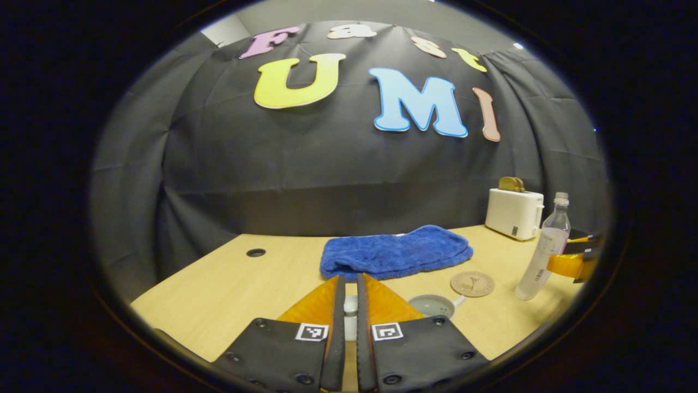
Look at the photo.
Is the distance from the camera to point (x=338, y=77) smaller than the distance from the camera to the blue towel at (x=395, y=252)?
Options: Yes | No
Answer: No
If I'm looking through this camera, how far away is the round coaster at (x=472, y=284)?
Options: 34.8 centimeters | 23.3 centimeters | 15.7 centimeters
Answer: 23.3 centimeters
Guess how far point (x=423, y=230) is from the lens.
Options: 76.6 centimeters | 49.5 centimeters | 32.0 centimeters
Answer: 49.5 centimeters
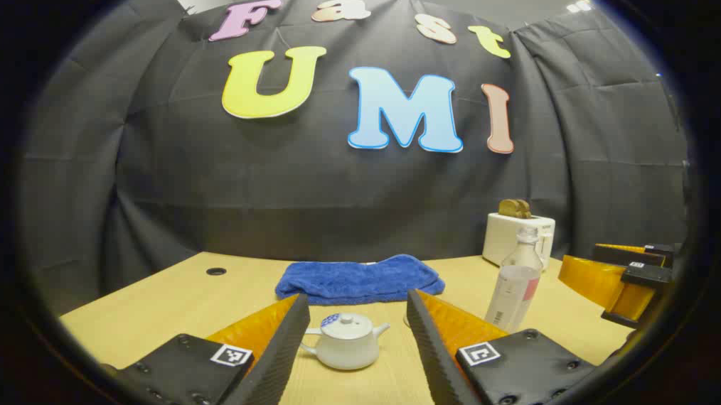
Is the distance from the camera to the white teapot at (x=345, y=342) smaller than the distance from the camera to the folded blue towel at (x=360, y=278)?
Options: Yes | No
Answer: Yes
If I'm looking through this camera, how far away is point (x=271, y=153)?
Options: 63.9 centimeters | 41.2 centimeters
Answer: 63.9 centimeters
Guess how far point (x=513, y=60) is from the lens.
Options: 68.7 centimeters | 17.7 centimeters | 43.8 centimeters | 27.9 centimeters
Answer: 68.7 centimeters
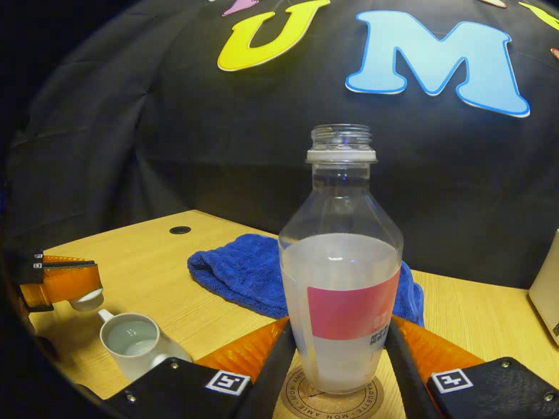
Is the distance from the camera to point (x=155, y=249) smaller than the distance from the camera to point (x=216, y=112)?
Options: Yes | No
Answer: Yes
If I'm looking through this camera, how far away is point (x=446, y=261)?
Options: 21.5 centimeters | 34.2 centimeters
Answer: 34.2 centimeters
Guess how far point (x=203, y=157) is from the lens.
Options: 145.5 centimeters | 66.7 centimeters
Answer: 66.7 centimeters
